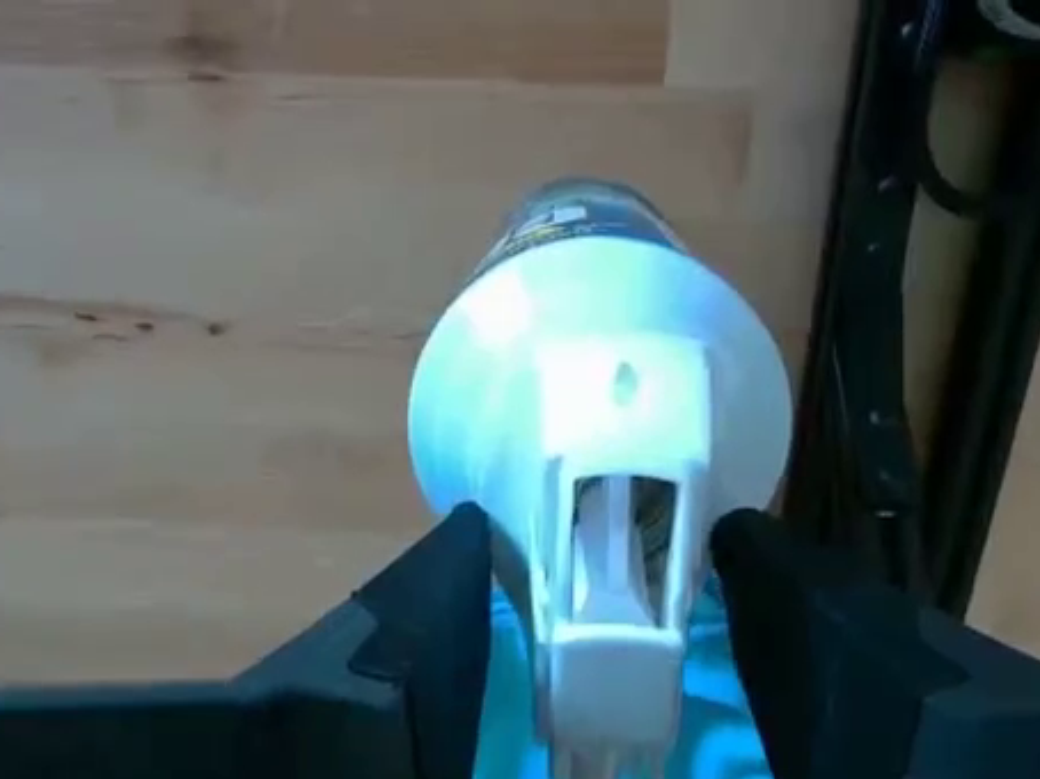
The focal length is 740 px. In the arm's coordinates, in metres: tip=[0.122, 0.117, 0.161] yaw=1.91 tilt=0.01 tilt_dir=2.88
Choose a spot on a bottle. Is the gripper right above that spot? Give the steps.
Bottle: pixel (596, 413)
Where the gripper would land: (626, 540)
Error right in the image: about -0.006 m
Error up in the image: about 0.026 m
Image right, in the arm's axes = (cos(yaw), sin(yaw)) = (cos(1.91), sin(1.91)) = (-0.333, 0.943)
Image up, in the arm's axes = (-sin(yaw), cos(yaw)) = (-0.943, -0.333)
Move = error right * image right + error up * image up = -0.006 * (-0.333, 0.943) + 0.026 * (-0.943, -0.333) = (-0.023, -0.014) m
New position = tip + move = (0.122, 0.117) + (-0.023, -0.014) = (0.099, 0.103) m
Distance to move = sqrt((-0.023)^2 + (-0.014)^2) = 0.027 m
Lined up (within 0.02 m)? 0.027 >= 0.02, so no
